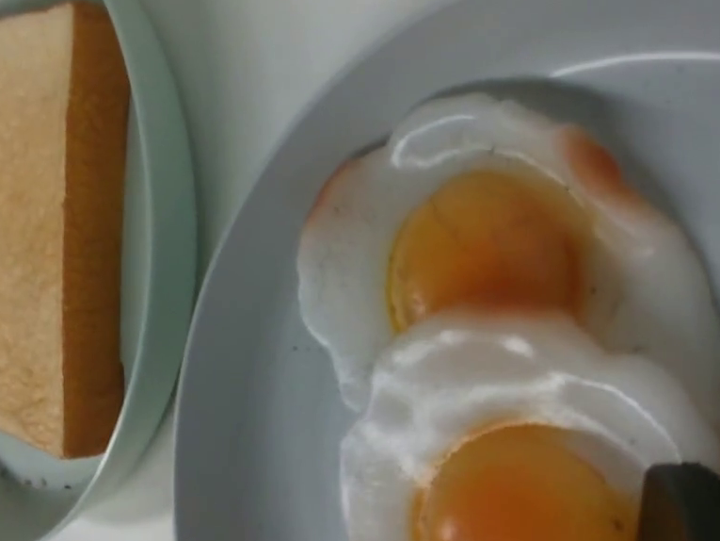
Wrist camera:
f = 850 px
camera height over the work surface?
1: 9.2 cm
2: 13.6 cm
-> 2: 13.6 cm
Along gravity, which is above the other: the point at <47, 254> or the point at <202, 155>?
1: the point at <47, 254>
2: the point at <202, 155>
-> 1: the point at <47, 254>
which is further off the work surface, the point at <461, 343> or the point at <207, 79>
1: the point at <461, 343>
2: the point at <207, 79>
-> 1: the point at <461, 343>
